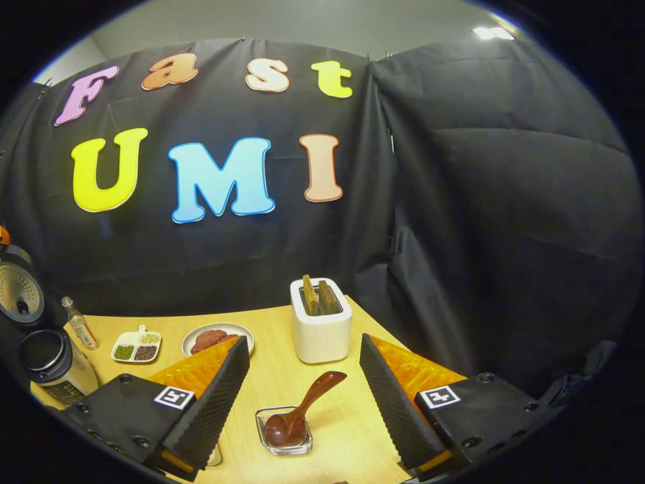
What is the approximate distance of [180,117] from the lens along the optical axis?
0.59 meters

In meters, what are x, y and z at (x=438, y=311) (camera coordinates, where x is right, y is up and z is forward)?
(0.486, -0.321, 0.818)

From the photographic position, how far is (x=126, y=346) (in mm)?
409

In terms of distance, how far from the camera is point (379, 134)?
96.0 cm

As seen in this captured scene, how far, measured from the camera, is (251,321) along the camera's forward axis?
661 mm

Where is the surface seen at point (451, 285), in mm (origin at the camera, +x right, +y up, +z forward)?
(529, -195, 810)

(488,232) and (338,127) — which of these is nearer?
(488,232)

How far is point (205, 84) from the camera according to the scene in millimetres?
591

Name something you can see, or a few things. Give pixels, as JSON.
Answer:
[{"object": "worktop", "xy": [346, 425]}, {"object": "wooden spoon", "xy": [284, 433]}]

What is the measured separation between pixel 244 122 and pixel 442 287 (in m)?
1.07

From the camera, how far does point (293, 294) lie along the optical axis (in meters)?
0.55

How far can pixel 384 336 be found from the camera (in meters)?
0.57

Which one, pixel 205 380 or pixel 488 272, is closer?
pixel 205 380

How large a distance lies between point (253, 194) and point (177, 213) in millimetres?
280

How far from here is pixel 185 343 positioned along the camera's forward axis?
48.5cm

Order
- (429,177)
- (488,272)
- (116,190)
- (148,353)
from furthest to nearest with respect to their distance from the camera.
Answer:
(429,177)
(488,272)
(116,190)
(148,353)

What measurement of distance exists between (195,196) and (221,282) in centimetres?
35.8

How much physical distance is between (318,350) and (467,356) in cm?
71.7
